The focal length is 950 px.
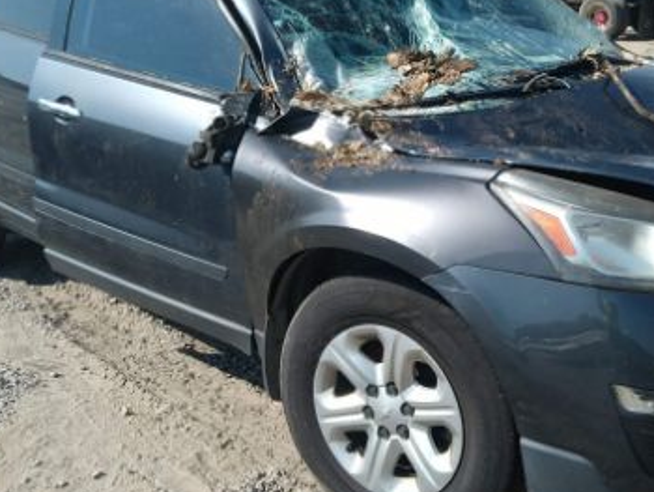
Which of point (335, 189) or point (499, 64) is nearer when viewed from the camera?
point (335, 189)

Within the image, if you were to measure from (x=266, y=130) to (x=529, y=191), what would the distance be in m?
0.93

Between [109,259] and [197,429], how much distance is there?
29.0 inches

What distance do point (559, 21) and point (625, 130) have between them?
47.4 inches

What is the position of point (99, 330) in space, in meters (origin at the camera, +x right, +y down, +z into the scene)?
(-1.02, 0.38, 4.41)

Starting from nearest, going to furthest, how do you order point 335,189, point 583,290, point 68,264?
point 583,290
point 335,189
point 68,264

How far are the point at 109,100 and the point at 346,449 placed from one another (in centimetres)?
157

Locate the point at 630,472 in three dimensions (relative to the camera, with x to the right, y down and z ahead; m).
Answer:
(0.75, 0.56, 2.29)

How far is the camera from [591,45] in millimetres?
3733

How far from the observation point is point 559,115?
9.59ft

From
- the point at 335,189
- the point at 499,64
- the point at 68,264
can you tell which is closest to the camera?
the point at 335,189

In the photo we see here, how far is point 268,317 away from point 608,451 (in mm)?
1214

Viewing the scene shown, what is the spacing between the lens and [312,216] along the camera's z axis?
278 centimetres

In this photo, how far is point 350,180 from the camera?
107 inches

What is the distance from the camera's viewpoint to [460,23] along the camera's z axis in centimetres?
357

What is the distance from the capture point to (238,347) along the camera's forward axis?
330 centimetres

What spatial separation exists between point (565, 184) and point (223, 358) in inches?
80.5

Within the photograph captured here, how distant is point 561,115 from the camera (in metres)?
2.92

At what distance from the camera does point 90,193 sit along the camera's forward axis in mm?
3689

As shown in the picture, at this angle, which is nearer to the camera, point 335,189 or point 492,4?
point 335,189

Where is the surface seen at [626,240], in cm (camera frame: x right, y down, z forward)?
(76, -1, 234)

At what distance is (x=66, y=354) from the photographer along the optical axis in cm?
417

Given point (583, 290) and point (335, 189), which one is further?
point (335, 189)
